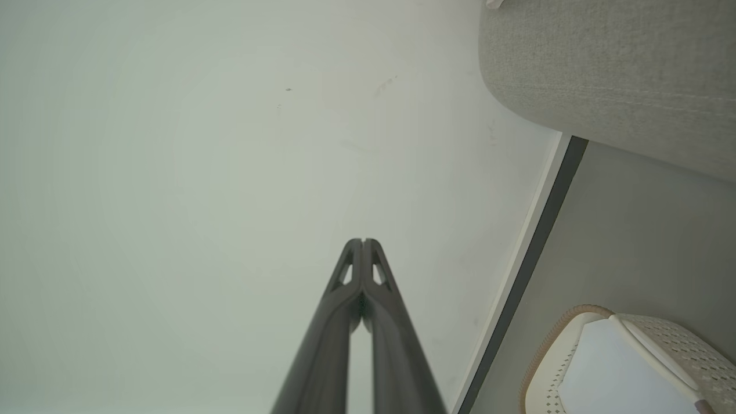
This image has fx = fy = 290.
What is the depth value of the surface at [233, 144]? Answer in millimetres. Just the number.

532

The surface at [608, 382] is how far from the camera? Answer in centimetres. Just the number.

38.8

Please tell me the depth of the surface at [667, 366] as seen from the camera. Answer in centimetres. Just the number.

27.5

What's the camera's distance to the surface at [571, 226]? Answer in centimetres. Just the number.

60.3

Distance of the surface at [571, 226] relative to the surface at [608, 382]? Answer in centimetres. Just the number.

31.8

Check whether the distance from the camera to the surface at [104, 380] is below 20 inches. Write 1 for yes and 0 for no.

0

